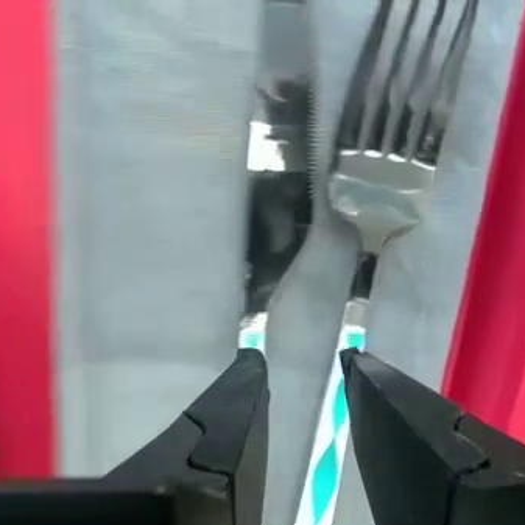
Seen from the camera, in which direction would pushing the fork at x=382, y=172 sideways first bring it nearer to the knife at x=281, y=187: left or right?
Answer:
left
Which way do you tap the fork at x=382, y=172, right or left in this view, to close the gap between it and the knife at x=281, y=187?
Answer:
left
